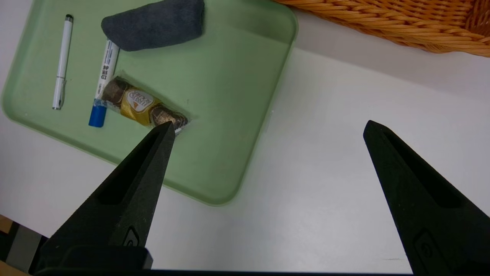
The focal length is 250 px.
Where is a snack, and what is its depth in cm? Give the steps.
Location: (124, 98)
Edges: (104, 88), (185, 125)
Span in pixels = √((185 - 104)² + (125 - 88)²) = 89 px
True span ≈ 11.8 cm
Depth = focal length × true span / span in pixels = 250 × 11.8 / 89 = 33.1 cm
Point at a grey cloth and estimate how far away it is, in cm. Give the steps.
Location: (162, 24)
Edges: (105, 34), (204, 15)
Span in pixels = √((204 - 105)² + (34 - 15)²) = 101 px
True span ≈ 12.2 cm
Depth = focal length × true span / span in pixels = 250 × 12.2 / 101 = 30.2 cm
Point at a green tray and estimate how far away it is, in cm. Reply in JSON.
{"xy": [215, 73], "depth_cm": 33.1}
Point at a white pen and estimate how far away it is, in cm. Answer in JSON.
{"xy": [58, 98], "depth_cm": 35.7}
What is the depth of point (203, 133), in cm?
33.0
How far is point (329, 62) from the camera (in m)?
0.31
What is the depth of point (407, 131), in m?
0.30
